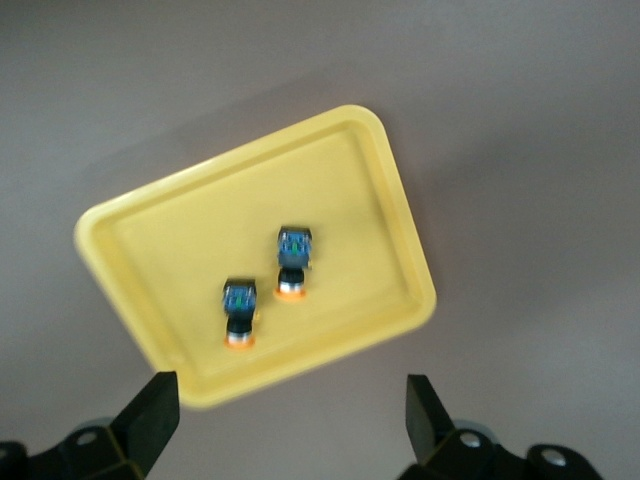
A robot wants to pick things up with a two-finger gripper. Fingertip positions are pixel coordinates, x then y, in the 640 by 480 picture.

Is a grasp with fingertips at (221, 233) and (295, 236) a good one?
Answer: No

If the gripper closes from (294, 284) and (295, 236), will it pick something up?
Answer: No

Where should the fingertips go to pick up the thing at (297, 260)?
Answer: [[269, 259], [319, 262]]

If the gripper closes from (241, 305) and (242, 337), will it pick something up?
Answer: No

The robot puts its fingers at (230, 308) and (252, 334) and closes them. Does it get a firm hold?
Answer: No

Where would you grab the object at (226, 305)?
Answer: [[217, 310], [263, 311]]

